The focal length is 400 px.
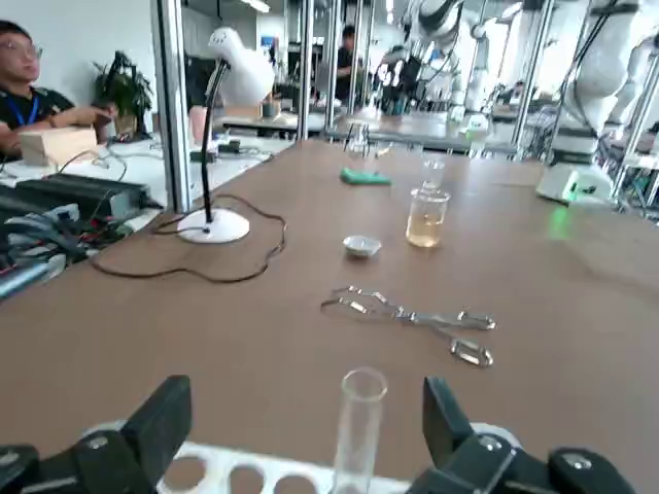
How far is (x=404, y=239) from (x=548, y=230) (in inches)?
15.09

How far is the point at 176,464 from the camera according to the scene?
31.9 cm

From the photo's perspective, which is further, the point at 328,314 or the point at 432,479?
the point at 328,314

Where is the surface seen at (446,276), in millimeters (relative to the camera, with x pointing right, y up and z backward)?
(194, -40, -675)

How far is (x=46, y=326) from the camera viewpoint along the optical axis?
1.552 feet

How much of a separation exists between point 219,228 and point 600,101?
107.0cm

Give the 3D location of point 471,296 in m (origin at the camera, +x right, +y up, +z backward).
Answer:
(0.214, -0.068, -0.612)

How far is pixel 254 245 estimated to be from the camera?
2.431ft

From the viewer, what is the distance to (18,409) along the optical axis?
35.9 centimetres

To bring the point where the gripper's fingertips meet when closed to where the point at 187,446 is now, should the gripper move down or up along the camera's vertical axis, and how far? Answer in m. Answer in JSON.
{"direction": "down", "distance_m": 0.113}

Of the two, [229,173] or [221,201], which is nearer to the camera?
[221,201]

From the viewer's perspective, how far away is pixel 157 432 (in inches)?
4.45

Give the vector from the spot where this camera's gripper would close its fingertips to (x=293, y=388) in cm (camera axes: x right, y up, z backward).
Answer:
(-3.0, -8.8, -25.1)

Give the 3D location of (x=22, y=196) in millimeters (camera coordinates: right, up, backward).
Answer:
(-601, 110, -769)

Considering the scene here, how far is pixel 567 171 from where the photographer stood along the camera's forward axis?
1.16 m

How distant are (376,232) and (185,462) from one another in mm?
608

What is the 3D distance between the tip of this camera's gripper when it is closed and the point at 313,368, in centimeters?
29.1

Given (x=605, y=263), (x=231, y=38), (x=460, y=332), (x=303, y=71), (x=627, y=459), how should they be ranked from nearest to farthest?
(x=627, y=459)
(x=460, y=332)
(x=231, y=38)
(x=605, y=263)
(x=303, y=71)

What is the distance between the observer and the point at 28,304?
514mm

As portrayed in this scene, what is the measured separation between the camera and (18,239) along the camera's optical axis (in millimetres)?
627

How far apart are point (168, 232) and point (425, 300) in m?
0.50

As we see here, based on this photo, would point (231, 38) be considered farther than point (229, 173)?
No

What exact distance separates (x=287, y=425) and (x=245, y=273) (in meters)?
0.31

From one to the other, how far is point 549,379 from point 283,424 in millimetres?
301

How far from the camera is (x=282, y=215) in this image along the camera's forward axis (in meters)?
0.91

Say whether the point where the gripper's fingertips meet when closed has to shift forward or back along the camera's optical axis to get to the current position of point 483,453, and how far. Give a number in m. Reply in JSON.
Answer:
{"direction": "back", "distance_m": 0.064}

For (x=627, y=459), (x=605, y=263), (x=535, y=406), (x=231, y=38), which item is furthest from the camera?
(x=605, y=263)
